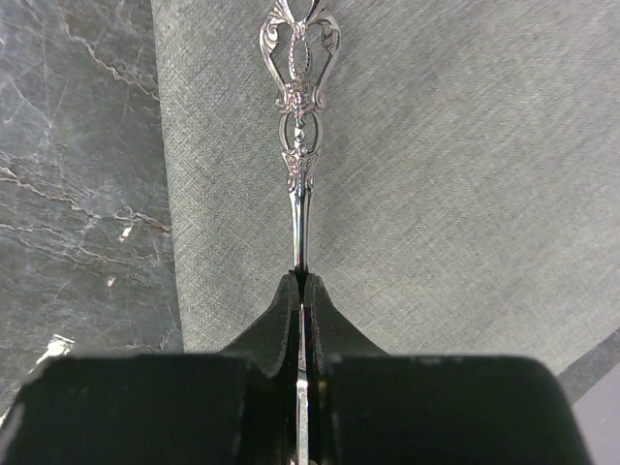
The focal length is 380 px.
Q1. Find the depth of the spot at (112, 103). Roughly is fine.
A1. 0.12 metres

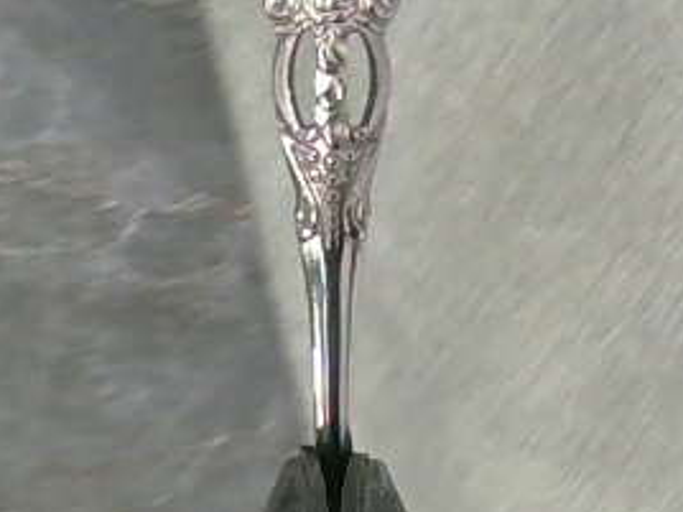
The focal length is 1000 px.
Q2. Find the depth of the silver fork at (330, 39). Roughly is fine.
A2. 0.13 metres

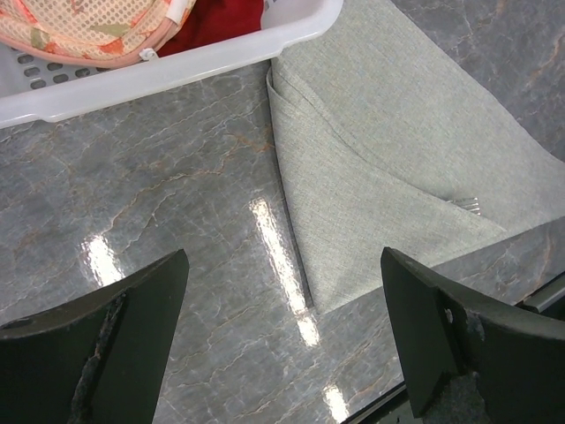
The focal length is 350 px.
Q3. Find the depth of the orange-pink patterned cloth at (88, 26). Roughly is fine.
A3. 0.23 metres

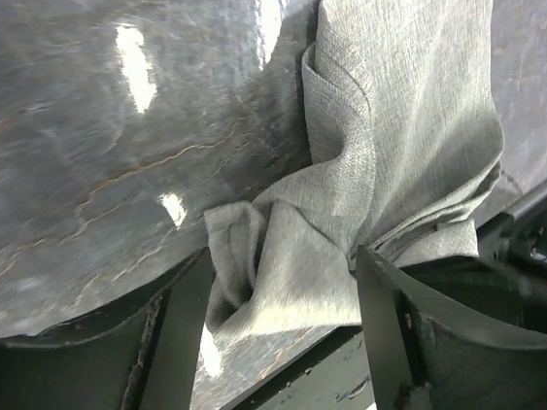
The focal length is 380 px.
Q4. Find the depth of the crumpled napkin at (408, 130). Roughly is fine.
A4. 0.23 metres

